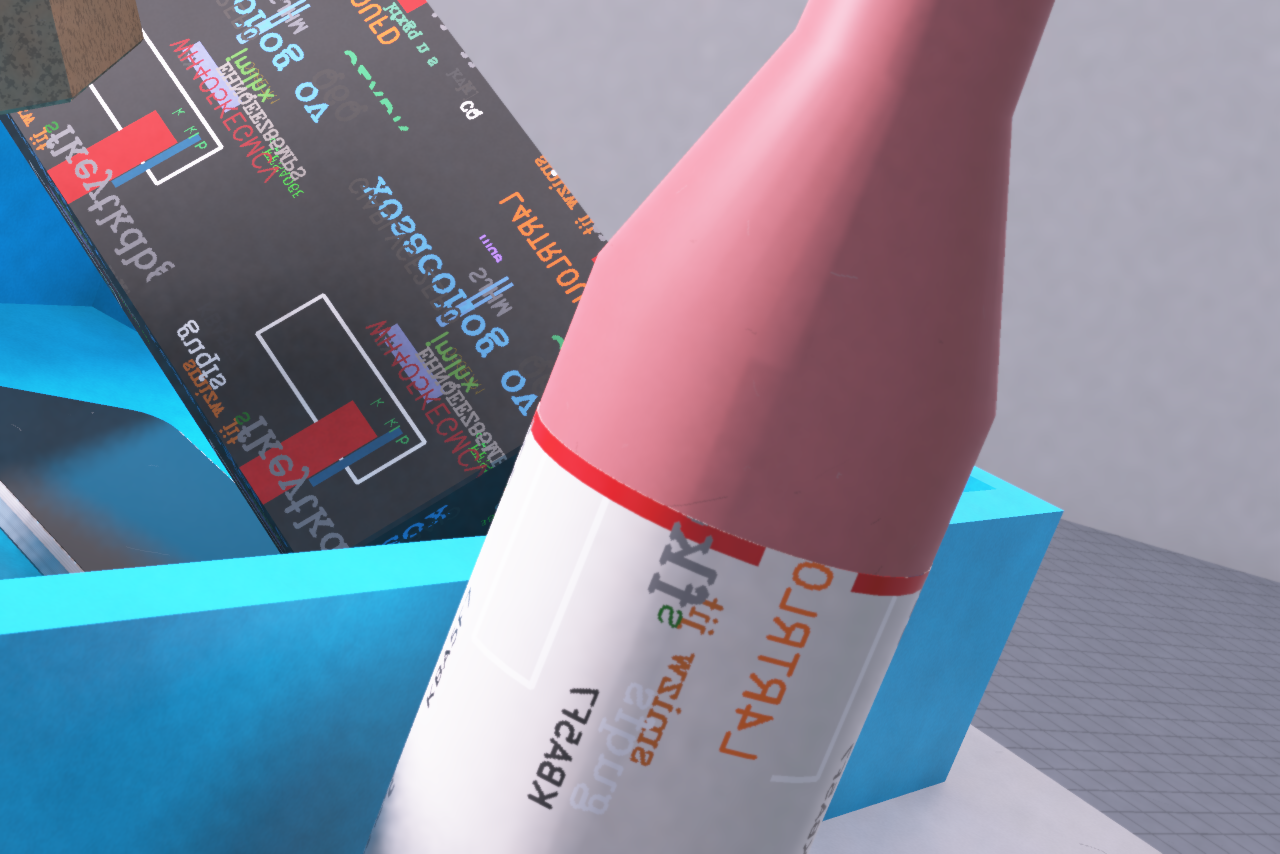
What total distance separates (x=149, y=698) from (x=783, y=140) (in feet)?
0.38

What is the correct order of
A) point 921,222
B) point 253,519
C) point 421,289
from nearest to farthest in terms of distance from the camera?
point 921,222, point 421,289, point 253,519

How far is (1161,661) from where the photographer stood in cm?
384.9

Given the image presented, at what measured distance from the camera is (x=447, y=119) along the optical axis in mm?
608

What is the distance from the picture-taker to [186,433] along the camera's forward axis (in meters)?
0.73

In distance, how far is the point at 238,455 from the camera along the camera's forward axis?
0.57 m

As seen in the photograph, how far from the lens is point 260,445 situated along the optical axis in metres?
0.58

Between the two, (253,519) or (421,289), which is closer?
(421,289)

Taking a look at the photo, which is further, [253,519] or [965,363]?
[253,519]

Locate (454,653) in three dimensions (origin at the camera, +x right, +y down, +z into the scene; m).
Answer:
(-0.026, 0.032, 0.396)

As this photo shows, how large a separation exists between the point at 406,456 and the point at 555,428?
7.53 inches

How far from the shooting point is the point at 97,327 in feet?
2.60

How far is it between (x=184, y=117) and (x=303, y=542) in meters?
0.11

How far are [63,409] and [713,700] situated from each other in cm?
34.0

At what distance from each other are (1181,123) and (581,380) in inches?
160.56

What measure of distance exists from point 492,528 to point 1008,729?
9.498ft

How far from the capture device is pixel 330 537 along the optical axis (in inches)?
22.26

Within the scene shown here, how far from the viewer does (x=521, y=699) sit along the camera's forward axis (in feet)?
1.25

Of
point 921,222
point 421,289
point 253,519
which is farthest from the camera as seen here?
point 253,519

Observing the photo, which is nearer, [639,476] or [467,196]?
[639,476]

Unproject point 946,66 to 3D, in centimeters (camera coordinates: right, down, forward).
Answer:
(4.0, -4.7, 37.0)

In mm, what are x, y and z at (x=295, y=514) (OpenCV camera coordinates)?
(-69, 18, 568)

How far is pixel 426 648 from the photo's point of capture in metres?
0.45
